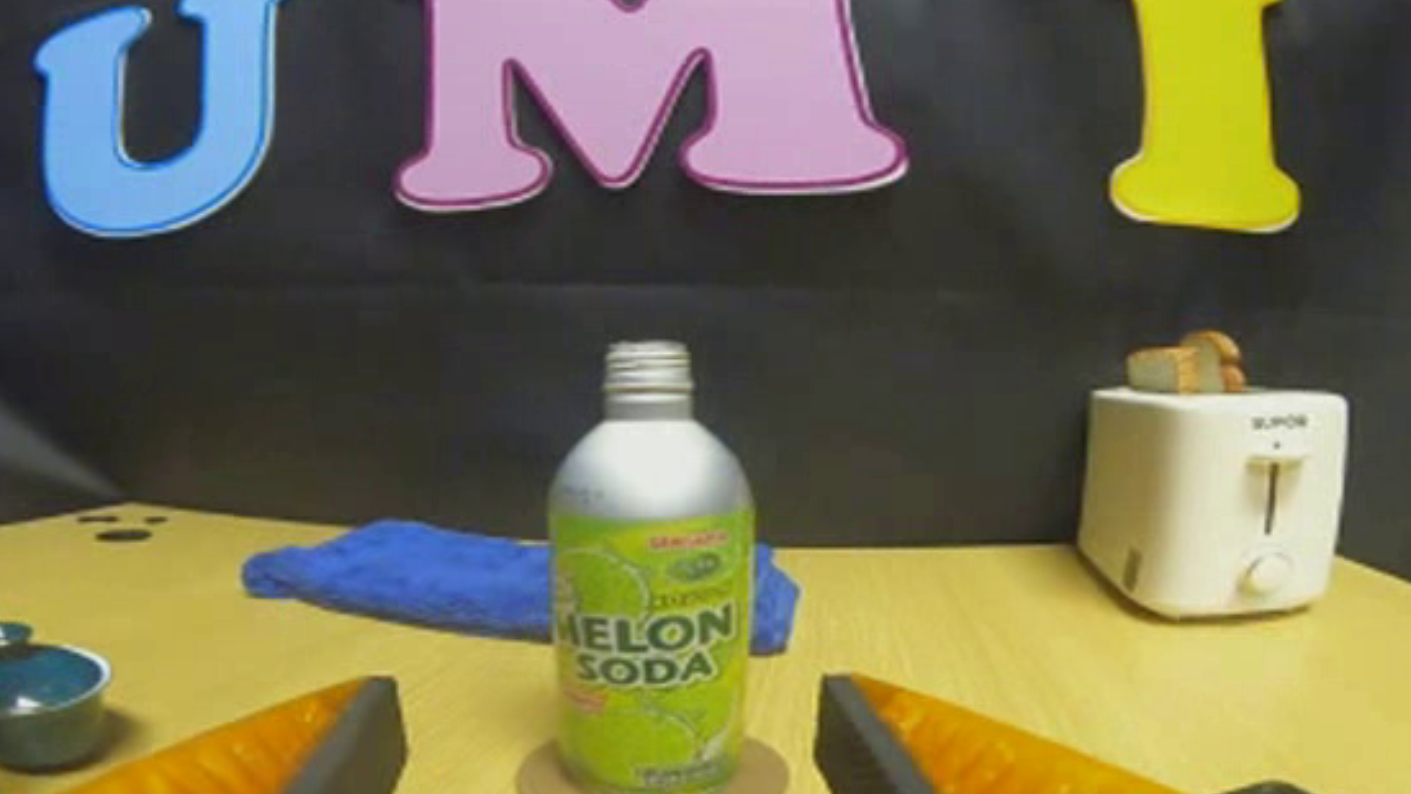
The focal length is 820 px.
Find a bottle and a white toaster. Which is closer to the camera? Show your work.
Bottle: at (643, 497), depth: about 25.4 cm
White toaster: at (1214, 466), depth: about 39.9 cm
Comparison: 25.4 < 39.9
Closer to the camera: bottle
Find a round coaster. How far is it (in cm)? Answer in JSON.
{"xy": [759, 787], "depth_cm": 28.1}
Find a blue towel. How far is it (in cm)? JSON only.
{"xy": [415, 574], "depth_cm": 51.3}
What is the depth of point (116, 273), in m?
0.634
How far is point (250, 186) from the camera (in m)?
0.621
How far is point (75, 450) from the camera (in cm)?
66.3
